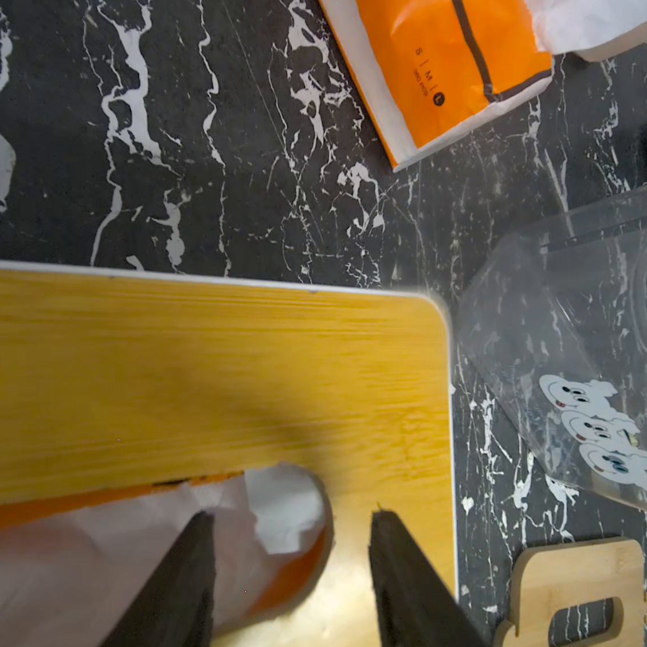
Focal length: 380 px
If I want the fingers aimed exactly at the yellow wooden lid at (118, 365), how do I shift them without going forward? A rough figure will do. Spell it out.
Left: four centimetres, up: four centimetres

Along the gripper's forward direction, how far do the fingertips have left to the yellow wooden lid at (118, 365)? A rough figure will do. Spell it out.
One centimetre

